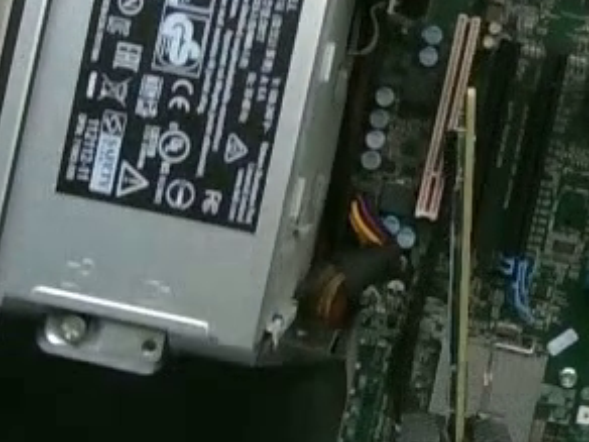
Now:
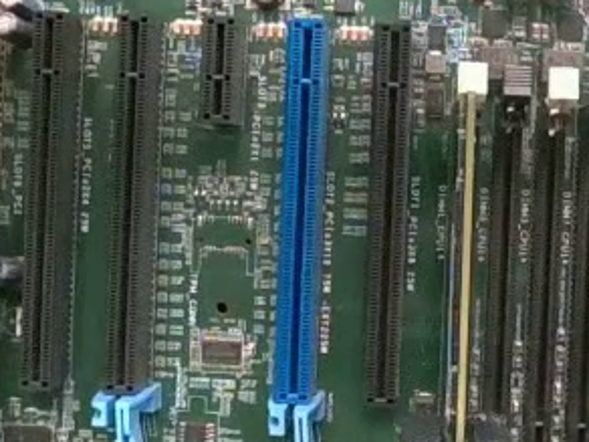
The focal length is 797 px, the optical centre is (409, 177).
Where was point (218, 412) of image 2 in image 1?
[555, 281]
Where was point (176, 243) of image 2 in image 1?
[549, 181]
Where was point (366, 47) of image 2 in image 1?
out of view
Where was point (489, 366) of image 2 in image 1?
out of view
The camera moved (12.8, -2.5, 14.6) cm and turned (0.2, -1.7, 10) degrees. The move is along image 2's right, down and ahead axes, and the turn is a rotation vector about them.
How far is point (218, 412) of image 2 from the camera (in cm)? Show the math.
Match in image 1: (555, 281)
Lens distortion: small
Corrected for the turn = (555, 281) rotated by (-0.2, 1.7, -10) degrees = (596, 255)
Parallax in x = 596 - 218 = 378 px
Pixels from centre = 596 - 409 = 187 px
Depth = (focal length × move right - pixels from centre × move ahead) / parallax = (797 × 12.8 - 187 × 14.6) / 378 = (10201.6 - 2730.2) / 378 = 7471.4 / 378 = 19.8 cm
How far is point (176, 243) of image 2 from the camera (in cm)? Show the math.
Match in image 1: (549, 181)
Lens distortion: small
Corrected for the turn = (549, 181) rotated by (-0.2, 1.7, -10) degrees = (572, 157)
Parallax in x = 572 - 176 = 396 px
Pixels from centre = 572 - 409 = 163 px
Depth = (focal length × move right - pixels from centre × move ahead) / parallax = (797 × 12.8 - 163 × 14.6) / 396 = (10201.6 - 2379.8) / 396 = 7821.8 / 396 = 19.8 cm
